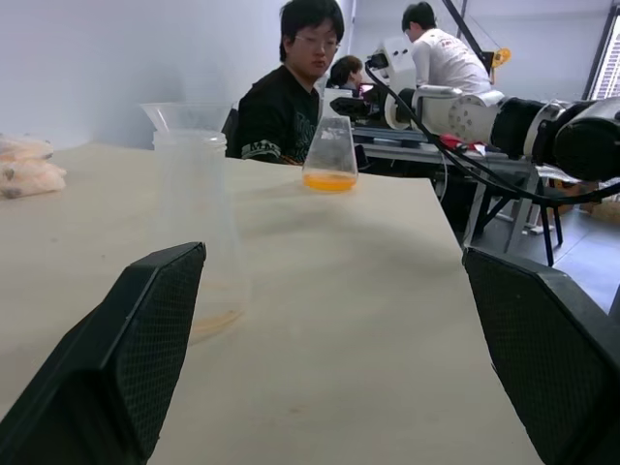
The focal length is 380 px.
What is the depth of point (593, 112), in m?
0.33
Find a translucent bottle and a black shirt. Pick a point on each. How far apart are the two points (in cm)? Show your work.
Translucent bottle: at (330, 167), depth: about 57.1 cm
Black shirt: at (278, 111), depth: about 98.1 cm
Difference in the image plane: about 24.0 cm
Depth difference = 98.1 - 57.1 = 41.0 cm
Straight-line distance = sqrt(difference in the image plane^2 + depth difference^2) = sqrt(24.0^2 + 41.0^2) = 47.5 cm
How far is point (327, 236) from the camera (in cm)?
43.8
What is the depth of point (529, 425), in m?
0.07
